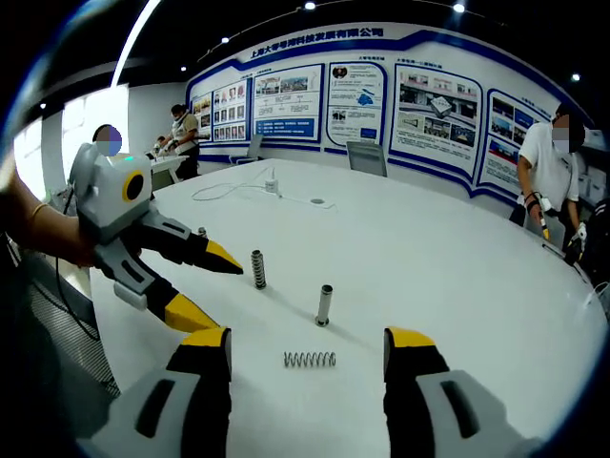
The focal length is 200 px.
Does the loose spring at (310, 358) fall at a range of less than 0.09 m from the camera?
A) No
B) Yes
A
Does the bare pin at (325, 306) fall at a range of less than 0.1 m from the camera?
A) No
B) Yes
A
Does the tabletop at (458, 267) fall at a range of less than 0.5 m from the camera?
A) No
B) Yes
B
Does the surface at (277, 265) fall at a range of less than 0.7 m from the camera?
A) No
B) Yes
B
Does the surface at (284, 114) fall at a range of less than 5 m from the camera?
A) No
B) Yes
B
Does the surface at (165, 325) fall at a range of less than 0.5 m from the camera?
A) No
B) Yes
B
